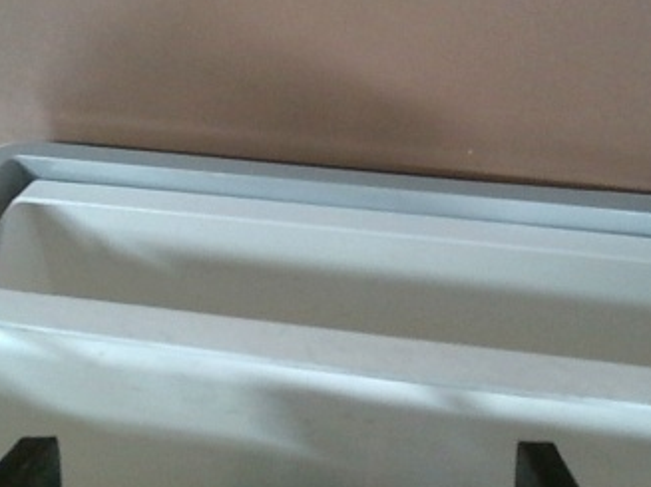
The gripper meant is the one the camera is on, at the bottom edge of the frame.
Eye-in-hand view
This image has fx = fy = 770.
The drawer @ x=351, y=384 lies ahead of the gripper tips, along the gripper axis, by 0.007 m.
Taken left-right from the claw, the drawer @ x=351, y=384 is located 0.014 m to the right.
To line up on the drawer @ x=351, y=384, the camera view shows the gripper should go up.
